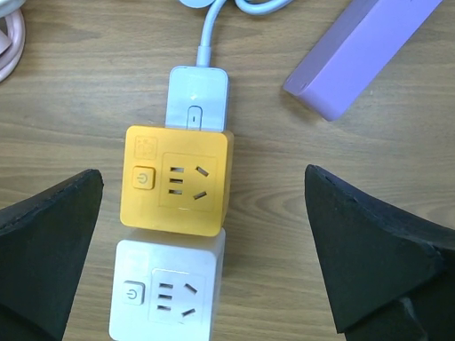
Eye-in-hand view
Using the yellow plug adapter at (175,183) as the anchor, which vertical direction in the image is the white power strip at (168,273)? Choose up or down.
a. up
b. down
b. down
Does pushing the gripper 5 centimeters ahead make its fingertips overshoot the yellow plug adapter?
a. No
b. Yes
b. Yes
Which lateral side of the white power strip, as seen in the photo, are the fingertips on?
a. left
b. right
b. right
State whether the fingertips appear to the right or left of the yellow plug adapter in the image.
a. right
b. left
a. right
